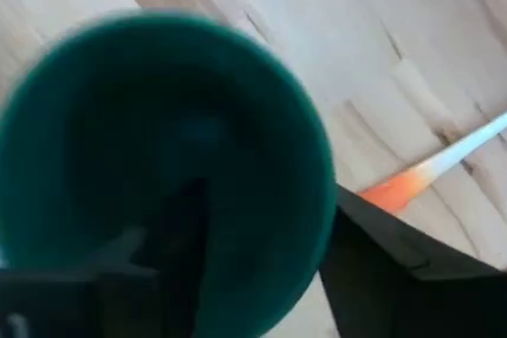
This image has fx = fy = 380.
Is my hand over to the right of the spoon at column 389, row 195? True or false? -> False.
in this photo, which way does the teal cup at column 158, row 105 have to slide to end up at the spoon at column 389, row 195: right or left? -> Right.
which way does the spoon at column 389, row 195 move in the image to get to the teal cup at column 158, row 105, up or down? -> Up.
